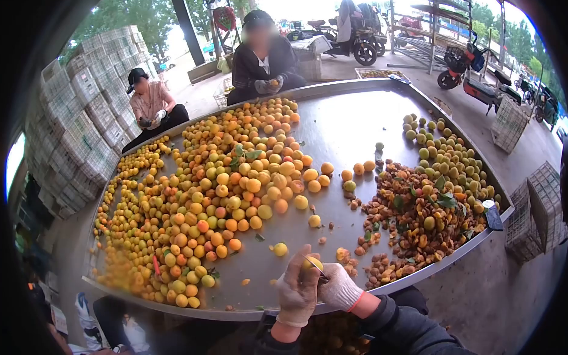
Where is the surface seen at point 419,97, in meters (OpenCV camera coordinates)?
(0.834, -0.507, 0.856)

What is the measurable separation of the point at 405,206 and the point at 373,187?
0.131 metres

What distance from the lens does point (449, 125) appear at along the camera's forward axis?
2.117 feet

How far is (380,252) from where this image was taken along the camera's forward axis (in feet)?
1.436

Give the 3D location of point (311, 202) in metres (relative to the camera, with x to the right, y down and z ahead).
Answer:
(0.090, 0.080, 0.603)

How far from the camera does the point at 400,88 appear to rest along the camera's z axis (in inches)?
36.95

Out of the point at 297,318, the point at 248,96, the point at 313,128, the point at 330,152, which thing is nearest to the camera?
the point at 297,318

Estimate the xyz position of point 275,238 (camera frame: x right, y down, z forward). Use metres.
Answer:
(-0.026, 0.181, 0.538)

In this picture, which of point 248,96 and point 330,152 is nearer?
point 330,152

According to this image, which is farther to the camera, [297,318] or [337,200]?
[337,200]

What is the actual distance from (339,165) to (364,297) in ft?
1.557

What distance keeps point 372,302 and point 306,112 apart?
2.886 feet

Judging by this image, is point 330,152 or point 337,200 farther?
point 330,152

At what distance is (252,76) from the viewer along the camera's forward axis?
3.481ft

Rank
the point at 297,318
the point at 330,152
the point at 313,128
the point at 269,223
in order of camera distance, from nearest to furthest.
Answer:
the point at 297,318 < the point at 269,223 < the point at 330,152 < the point at 313,128

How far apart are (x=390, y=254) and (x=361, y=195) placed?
21.3 cm

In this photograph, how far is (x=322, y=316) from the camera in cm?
51.4

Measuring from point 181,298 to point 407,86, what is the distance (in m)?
1.540

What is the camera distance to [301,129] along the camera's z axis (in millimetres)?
841

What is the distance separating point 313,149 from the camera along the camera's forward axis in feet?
2.442

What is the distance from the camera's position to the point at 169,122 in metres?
1.385

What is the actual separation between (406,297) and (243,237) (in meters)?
0.499

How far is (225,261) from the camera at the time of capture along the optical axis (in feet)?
1.691
